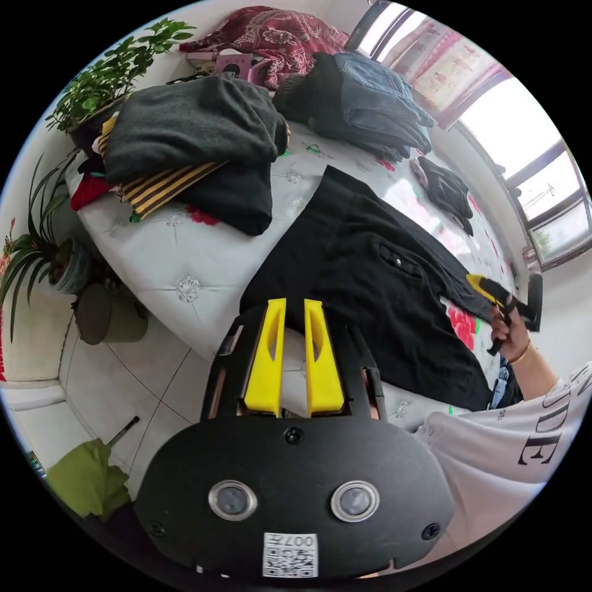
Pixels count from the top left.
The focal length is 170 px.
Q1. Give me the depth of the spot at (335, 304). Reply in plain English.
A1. Looking through the camera, the spot at (335, 304) is about 23cm away.

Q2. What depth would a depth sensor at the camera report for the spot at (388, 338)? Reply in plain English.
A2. The spot at (388, 338) sits 24cm from the camera.

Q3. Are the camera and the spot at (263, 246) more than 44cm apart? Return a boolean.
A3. False

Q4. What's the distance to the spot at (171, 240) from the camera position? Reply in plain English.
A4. The camera's distance to the spot at (171, 240) comes out to 19cm.

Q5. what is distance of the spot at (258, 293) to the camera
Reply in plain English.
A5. Along the camera's viewing axis, the spot at (258, 293) is 21cm out.

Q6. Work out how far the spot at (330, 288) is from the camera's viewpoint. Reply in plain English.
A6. The camera is separated from the spot at (330, 288) by 23cm.

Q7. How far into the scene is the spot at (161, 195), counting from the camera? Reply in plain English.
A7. The image puts the spot at (161, 195) at a depth of 17cm.

